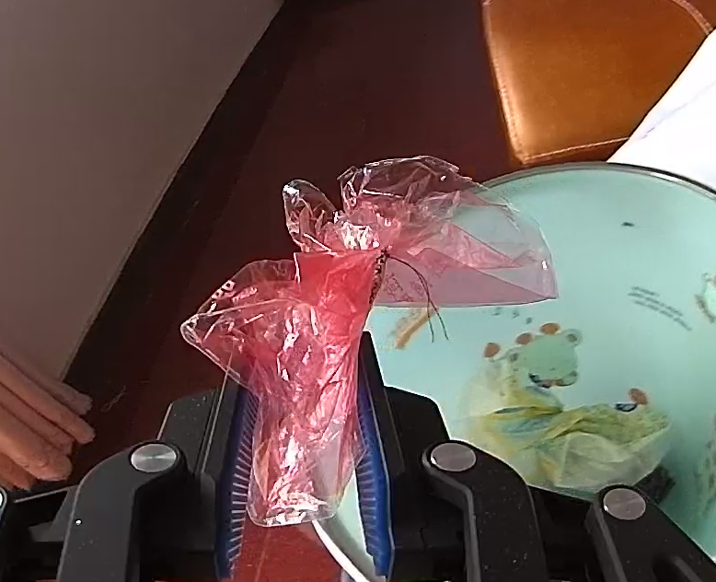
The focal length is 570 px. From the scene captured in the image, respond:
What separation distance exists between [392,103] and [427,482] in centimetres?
165.4

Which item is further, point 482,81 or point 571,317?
point 482,81

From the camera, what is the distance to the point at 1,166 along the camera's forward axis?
3.132ft

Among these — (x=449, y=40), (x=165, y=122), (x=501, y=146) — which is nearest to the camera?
(x=501, y=146)

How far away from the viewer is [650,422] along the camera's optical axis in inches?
13.10

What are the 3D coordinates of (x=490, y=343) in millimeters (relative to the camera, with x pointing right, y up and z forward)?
(85, -35, 360)

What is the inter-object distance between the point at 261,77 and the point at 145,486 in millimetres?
2085

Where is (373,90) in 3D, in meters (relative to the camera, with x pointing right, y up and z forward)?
(0.055, 0.626, 1.714)

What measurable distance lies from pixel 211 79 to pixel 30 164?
0.846 m

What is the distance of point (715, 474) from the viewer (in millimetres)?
259

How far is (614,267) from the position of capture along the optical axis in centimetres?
30.2

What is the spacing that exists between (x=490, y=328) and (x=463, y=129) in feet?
3.828

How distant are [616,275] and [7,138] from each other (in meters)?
1.131

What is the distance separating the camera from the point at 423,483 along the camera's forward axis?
0.268 feet

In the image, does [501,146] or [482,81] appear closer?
[501,146]

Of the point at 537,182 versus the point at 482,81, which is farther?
the point at 482,81

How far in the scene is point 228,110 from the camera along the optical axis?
5.852 ft

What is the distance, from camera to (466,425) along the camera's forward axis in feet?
1.160

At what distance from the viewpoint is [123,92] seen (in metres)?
1.325

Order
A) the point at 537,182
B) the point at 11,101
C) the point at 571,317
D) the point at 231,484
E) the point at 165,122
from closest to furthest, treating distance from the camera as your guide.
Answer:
the point at 231,484 < the point at 537,182 < the point at 571,317 < the point at 11,101 < the point at 165,122

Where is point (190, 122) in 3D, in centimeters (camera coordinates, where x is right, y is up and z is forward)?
(-50.1, 50.3, 160.4)

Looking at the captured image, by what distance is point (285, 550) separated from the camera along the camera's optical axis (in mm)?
817

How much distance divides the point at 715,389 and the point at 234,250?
1.246m
